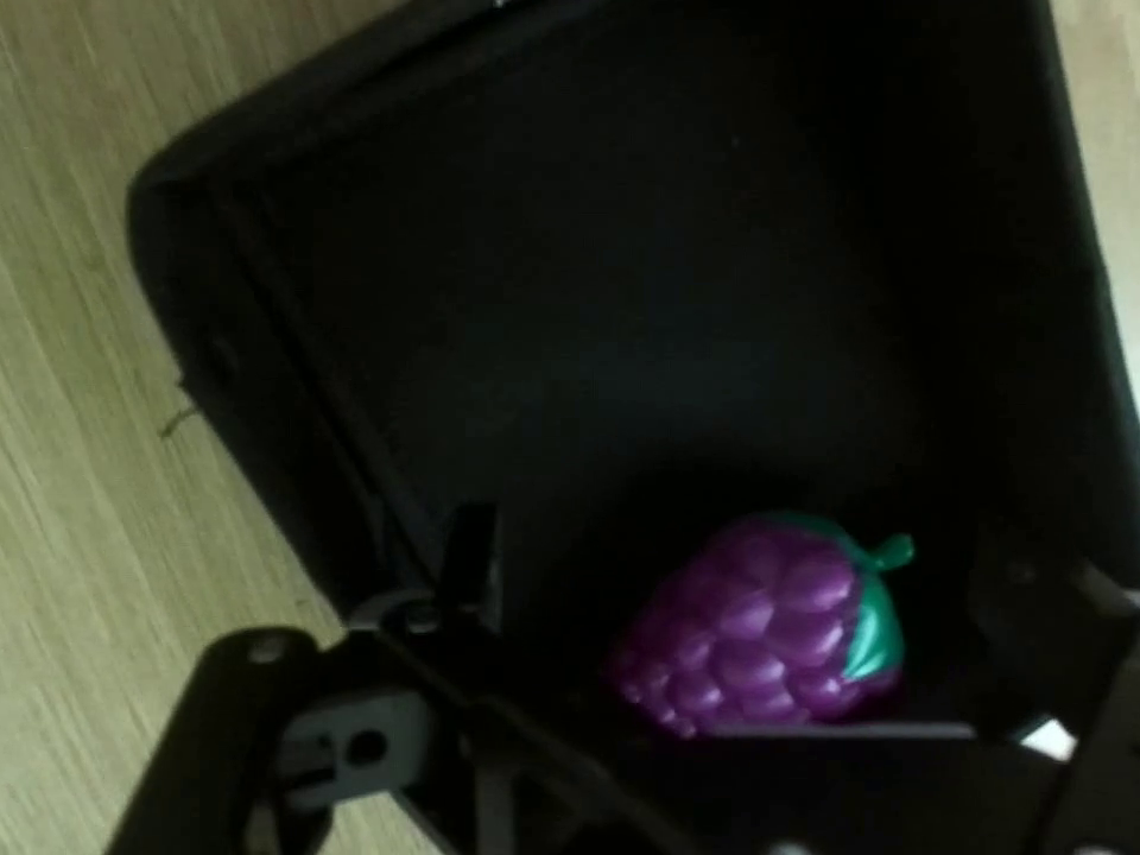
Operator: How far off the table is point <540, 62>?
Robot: Point <540, 62> is 0.0 centimetres above the table.
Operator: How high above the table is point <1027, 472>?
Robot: Relative to the table, the height of point <1027, 472> is 3.6 centimetres.
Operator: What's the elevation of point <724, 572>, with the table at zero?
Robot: Measured up from the table, point <724, 572> is at 3.5 centimetres.
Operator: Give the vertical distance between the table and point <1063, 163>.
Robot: Relative to the table, the height of point <1063, 163> is 6.1 centimetres.
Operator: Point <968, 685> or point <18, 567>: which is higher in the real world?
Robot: The one that's higher is point <968, 685>.
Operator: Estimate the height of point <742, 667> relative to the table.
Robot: Point <742, 667> is 4.7 centimetres above the table.
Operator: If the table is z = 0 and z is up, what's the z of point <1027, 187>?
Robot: Measured up from the table, point <1027, 187> is at 5.3 centimetres.
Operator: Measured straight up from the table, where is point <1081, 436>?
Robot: Measured up from the table, point <1081, 436> is at 5.3 centimetres.
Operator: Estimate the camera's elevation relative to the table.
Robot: The camera is 18.9 centimetres above the table.
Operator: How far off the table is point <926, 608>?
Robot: Measured up from the table, point <926, 608> is at 2.9 centimetres.
